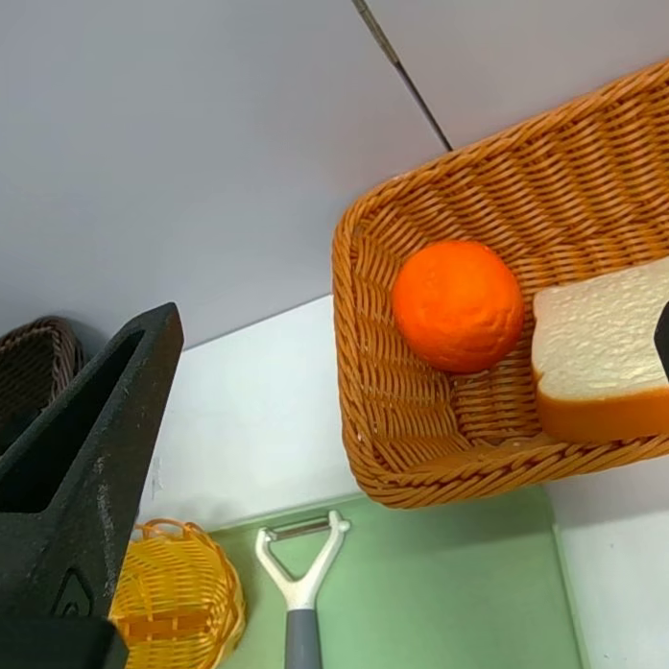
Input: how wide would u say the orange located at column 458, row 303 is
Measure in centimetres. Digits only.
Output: 6.9
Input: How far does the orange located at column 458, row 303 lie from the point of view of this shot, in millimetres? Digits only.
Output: 334
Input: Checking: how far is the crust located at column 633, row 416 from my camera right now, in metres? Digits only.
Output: 0.249
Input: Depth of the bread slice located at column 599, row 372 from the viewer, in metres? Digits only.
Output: 0.268
